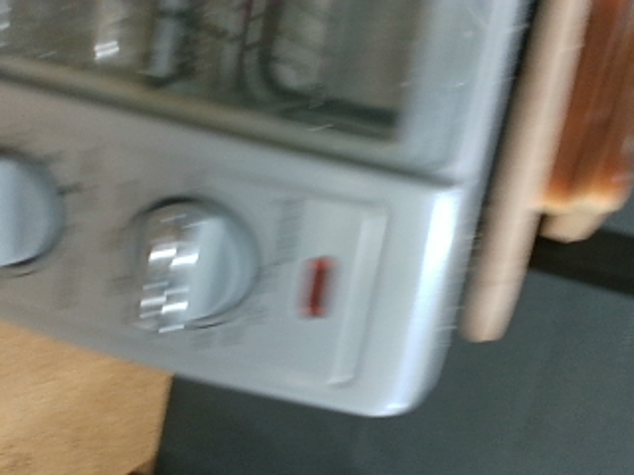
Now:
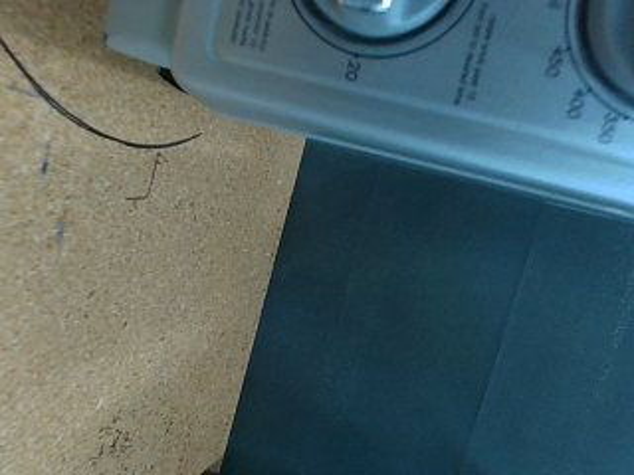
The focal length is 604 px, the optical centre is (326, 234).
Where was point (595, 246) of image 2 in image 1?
hidden
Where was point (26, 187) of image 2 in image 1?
out of view
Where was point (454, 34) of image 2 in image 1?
[54, 264]
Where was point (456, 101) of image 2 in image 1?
[58, 308]
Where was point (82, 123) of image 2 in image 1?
out of view
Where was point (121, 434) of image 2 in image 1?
[12, 459]
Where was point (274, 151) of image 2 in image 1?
hidden
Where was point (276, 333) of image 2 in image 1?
hidden
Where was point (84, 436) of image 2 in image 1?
out of view
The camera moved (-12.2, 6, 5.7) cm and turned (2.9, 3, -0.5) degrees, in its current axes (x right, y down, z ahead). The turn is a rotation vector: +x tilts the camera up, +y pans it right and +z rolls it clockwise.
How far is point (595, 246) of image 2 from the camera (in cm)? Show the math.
In image 1: hidden, so can't triangulate
Depth ≈ 44.3 cm
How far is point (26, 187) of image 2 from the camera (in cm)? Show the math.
In image 1: out of view, so can't triangulate
Depth ≈ 21.2 cm
